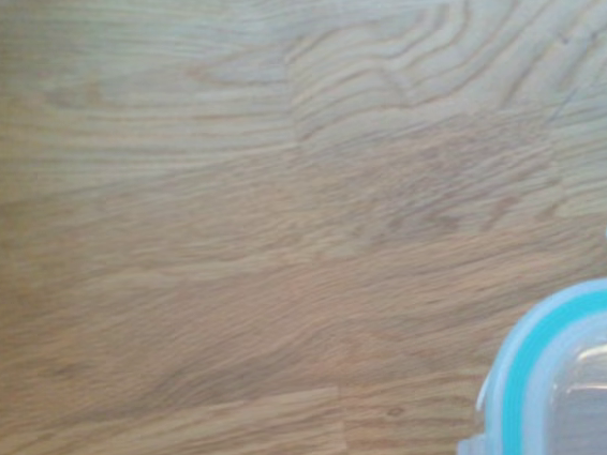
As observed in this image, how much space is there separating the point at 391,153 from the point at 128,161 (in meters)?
0.115

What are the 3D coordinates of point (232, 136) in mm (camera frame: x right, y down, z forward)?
(-31, -39, 279)

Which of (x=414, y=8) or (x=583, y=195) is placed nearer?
(x=583, y=195)

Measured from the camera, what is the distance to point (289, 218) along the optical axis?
266 millimetres

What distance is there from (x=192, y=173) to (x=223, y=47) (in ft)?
0.197

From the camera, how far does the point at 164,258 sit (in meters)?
0.271

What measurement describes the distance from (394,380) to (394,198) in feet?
0.236

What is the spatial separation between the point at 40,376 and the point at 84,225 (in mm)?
64

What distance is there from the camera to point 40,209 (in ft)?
0.939

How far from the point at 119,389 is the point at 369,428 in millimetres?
100

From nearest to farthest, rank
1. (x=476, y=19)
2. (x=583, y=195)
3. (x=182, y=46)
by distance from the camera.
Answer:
(x=583, y=195) → (x=476, y=19) → (x=182, y=46)

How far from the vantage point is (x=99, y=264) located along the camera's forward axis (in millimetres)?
275

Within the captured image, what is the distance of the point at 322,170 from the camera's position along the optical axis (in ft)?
0.879

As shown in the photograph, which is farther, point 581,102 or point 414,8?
point 414,8

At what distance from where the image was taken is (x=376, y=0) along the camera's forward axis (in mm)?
282

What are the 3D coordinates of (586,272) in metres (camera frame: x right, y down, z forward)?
(0.106, 0.017, 0.241)

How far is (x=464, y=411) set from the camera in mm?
237

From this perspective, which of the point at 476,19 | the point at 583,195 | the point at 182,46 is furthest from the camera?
the point at 182,46

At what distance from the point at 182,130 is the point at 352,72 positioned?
0.078 m

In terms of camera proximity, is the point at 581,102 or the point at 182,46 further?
the point at 182,46

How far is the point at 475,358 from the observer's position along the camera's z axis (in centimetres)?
24.1

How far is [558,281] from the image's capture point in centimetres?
24.2

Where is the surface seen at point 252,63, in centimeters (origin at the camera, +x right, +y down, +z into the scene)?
(-2.2, -7.3, 28.5)
